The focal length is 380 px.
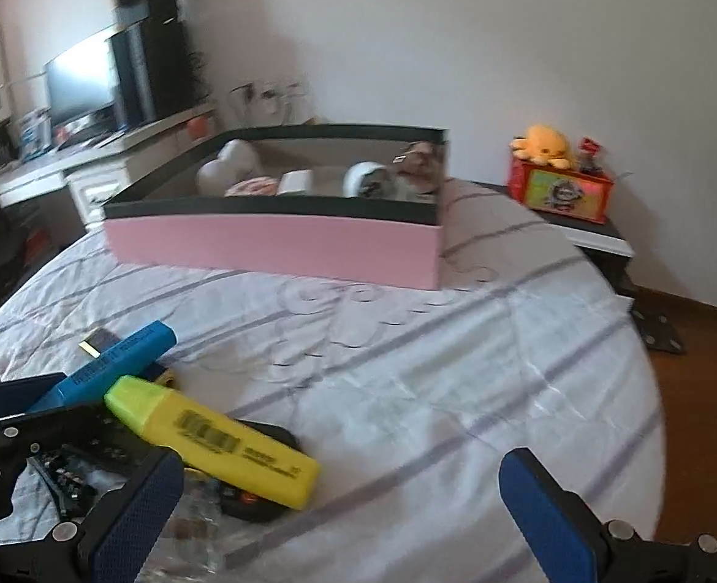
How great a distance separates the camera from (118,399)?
13.7cm

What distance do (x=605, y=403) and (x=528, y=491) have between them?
0.113 m

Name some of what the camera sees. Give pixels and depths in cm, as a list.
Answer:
- pink box (272, 242): 24.8 cm
- black hair clip (64, 476): 11.9 cm
- monitor (77, 78): 107.2 cm
- red toy box (560, 188): 102.9 cm
- yellow highlighter (217, 444): 12.7 cm

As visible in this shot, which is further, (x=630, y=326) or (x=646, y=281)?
(x=646, y=281)

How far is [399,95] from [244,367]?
4.020 feet

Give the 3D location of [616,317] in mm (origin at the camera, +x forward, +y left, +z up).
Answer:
(213, -176, -11)

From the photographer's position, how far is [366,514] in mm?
123

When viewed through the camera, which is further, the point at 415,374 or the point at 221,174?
the point at 221,174

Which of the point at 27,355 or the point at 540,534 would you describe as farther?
the point at 27,355

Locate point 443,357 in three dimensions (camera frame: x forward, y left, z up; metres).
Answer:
(0.189, -0.044, -0.033)

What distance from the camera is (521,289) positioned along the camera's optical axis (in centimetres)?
23.6

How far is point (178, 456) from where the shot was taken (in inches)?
3.69

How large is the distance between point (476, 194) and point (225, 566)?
371 mm

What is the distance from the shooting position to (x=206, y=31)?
3.586 ft

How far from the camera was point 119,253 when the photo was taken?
0.944 feet

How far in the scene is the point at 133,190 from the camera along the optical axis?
0.302 metres

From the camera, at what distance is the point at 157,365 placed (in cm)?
17.6

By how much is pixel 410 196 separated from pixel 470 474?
0.219 metres
